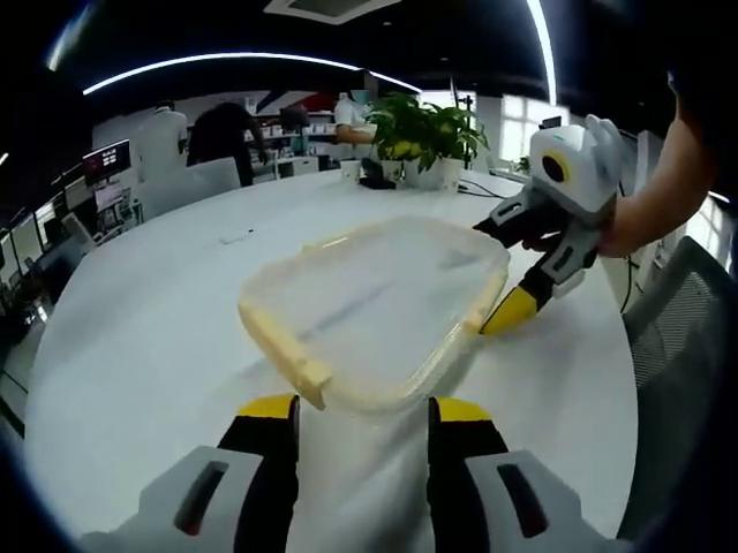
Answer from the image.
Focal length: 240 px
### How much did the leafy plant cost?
Can't tell from the photo.

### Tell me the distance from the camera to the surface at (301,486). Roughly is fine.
approximately 9 centimetres

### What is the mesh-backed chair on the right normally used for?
It is normally used for sitting on.

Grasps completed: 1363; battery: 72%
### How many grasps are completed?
1363 grasps have been completed.

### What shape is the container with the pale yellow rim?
It is roughly rectangular with rounded corners.

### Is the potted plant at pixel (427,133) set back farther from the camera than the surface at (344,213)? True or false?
true

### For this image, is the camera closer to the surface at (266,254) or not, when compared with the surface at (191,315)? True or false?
false

